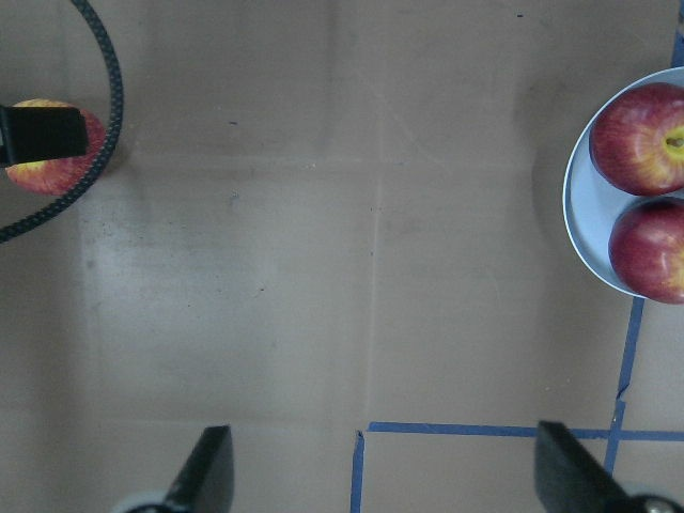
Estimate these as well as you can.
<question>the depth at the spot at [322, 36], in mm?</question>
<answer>About 389 mm</answer>
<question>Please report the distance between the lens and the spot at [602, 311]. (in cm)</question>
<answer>About 43.3 cm</answer>
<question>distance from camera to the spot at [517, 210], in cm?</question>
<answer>About 41.6 cm</answer>
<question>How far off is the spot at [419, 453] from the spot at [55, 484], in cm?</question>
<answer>About 35.0 cm</answer>
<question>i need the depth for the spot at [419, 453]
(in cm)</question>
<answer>About 46.3 cm</answer>
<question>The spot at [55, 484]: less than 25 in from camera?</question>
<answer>Yes</answer>
